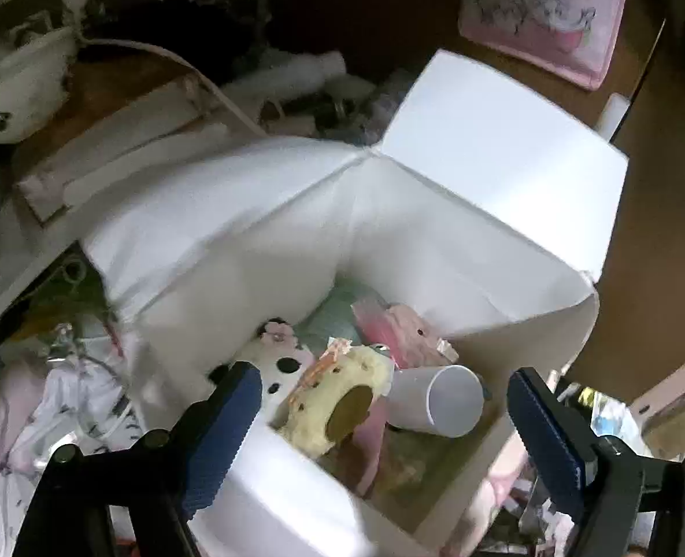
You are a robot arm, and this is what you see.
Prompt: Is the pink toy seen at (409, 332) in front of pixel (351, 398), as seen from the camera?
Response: No

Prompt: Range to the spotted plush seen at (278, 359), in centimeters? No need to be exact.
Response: 19 centimeters

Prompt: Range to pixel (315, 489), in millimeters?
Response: 97 millimeters

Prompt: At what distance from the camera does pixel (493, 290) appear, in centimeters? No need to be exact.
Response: 20 centimeters

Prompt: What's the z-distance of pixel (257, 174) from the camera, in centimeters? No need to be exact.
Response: 16 centimeters

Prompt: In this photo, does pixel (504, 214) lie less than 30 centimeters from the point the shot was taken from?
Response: Yes

